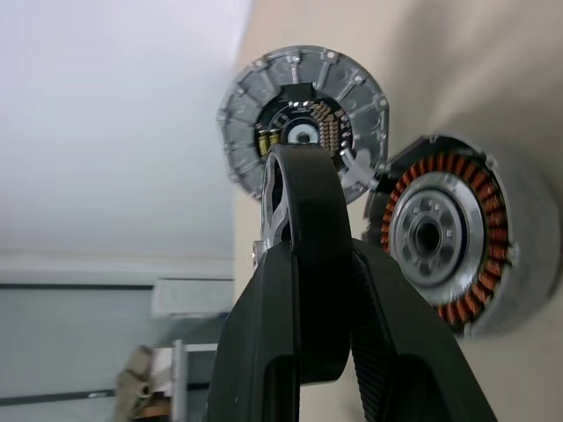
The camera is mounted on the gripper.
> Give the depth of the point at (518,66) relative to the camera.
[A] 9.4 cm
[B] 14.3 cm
B
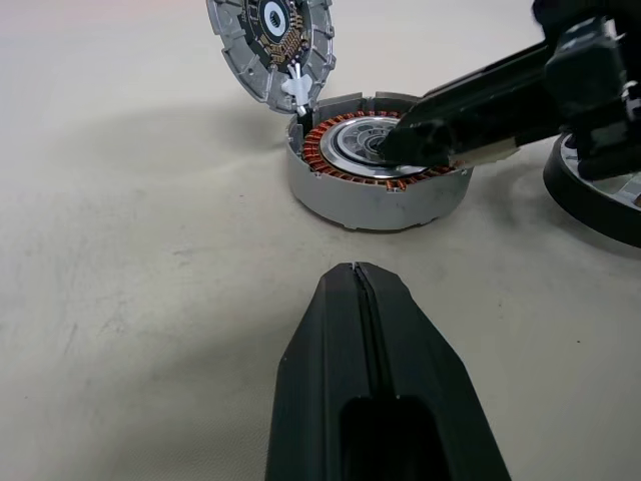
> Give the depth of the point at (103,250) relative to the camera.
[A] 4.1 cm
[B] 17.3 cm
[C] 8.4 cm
B
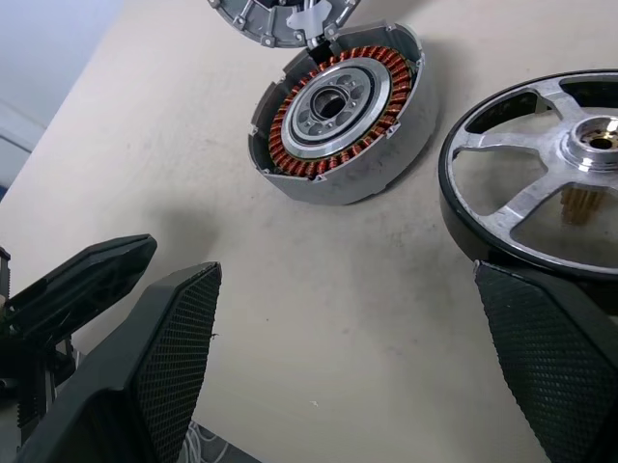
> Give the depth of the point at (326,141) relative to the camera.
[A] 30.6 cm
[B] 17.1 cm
B
